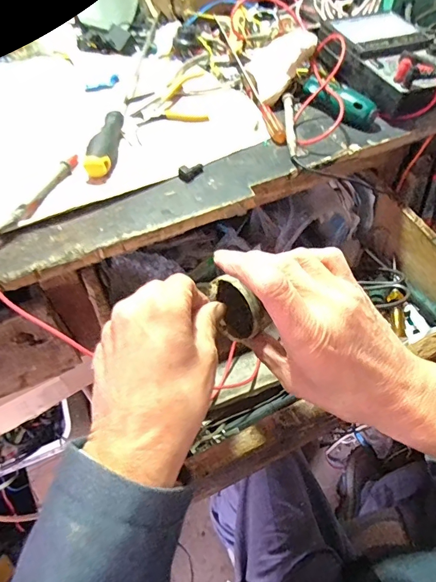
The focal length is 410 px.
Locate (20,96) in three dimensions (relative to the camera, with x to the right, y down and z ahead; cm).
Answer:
(-25.2, -24.8, 51.8)

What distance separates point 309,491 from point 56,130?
56.6 cm

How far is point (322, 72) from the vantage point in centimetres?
52.3

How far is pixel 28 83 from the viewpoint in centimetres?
53.3

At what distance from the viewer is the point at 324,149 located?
0.443 meters

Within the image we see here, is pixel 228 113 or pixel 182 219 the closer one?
pixel 182 219

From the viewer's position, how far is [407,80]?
1.415ft

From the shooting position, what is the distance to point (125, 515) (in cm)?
21.0

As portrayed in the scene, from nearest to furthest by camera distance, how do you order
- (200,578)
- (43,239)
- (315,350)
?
(315,350) → (43,239) → (200,578)

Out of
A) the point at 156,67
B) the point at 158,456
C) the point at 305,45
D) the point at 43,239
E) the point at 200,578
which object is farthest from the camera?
the point at 200,578

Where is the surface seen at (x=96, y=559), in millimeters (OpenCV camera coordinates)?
(-62, 137, 208)

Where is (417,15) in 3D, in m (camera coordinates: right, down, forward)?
(0.286, -0.395, 0.582)

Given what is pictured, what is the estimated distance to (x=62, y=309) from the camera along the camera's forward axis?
486 millimetres

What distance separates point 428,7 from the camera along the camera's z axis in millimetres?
571

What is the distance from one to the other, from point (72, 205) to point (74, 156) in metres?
0.074

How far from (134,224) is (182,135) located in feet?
0.482

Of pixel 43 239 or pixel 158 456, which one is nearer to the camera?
pixel 158 456

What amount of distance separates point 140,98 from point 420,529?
65.0cm

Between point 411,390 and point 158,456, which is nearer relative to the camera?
point 158,456

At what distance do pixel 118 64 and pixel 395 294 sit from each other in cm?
48.2

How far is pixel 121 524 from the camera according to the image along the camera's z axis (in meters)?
0.210

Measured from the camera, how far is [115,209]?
0.394 meters

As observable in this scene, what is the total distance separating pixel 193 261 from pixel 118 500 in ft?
1.151
